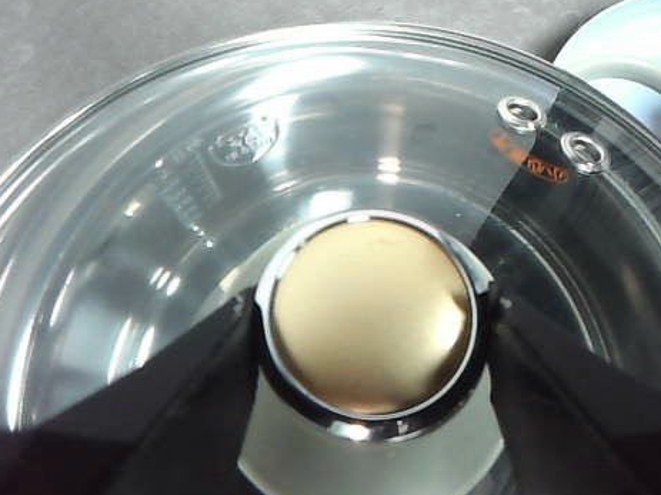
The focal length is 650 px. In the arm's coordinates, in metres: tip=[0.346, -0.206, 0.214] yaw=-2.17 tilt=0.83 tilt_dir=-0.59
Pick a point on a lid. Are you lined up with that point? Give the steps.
Lid: pixel (233, 160)
Going straight down, the gripper lands at: (371, 305)
Offset right in the image ≈ -0.046 m
Offset up in the image ≈ 0.063 m
Image right, in the arm's axes = (cos(yaw), sin(yaw)) = (cos(-2.17), sin(-2.17)) = (-0.564, -0.826)
Image up, in the arm's axes = (-sin(yaw), cos(yaw)) = (0.826, -0.564)
Move = offset right × image right + offset up × image up = -0.046 × (-0.564, -0.826) + 0.063 × (0.826, -0.564) = (0.078, 0.002) m
Goal = tip + move = (0.346, -0.206) + (0.078, 0.002) = (0.424, -0.204) m
Length of the move = √(0.078² + 0.002²) = 0.078 m
Lined up (within 0.02 m)? 0.078 ≥ 0.02, so no
